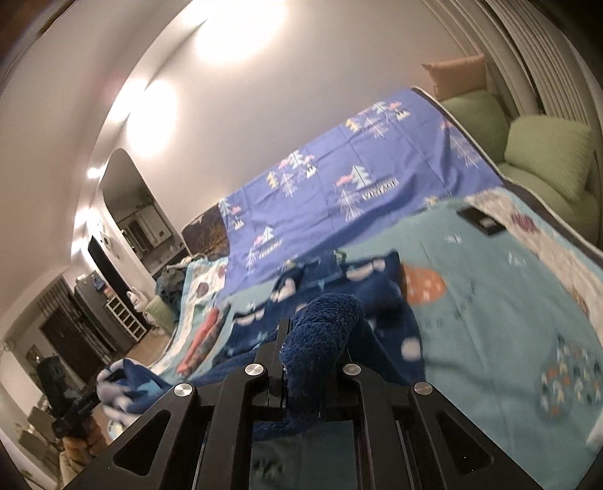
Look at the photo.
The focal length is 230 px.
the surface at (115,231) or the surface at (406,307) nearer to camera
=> The surface at (406,307)
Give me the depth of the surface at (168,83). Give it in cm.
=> Approx. 121.1 cm
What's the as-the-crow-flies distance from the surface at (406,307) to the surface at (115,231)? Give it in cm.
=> Approx. 352.4 cm
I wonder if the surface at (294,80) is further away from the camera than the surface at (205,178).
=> No
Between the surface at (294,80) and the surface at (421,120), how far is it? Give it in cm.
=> Approx. 78.4 cm
